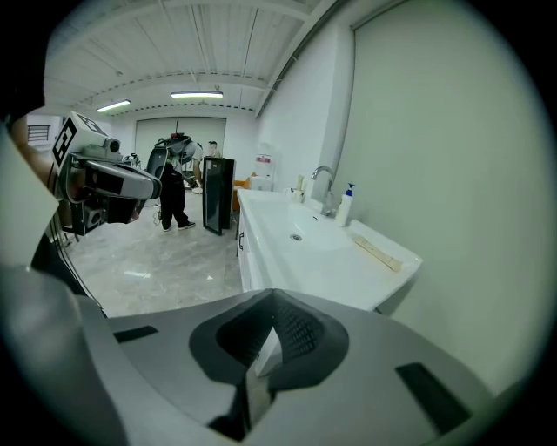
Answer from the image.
Which is the more distant of the black cabinet at <218, 196> and point <232, 307>? Answer: black cabinet at <218, 196>
What depth would a depth sensor at the camera report for point <268, 139>, in m? Round it. Answer: 2.2
Between the person at <175, 187> and the black cabinet at <218, 196>, how far is it, in m? Round it. Answer: 0.7
Given the person at <175, 187> and point <218, 110>, return the one closer to the camera. Answer: person at <175, 187>
How far off is point <177, 269> from whoever took this picture, in m? Round it. Answer: 1.1
I want to know how far point <232, 307> is from point <337, 241>. Measure in m. Round it. Answer: 0.6
Point <220, 145> is how far from point <218, 110>, in m? Round it. Answer: 1.2
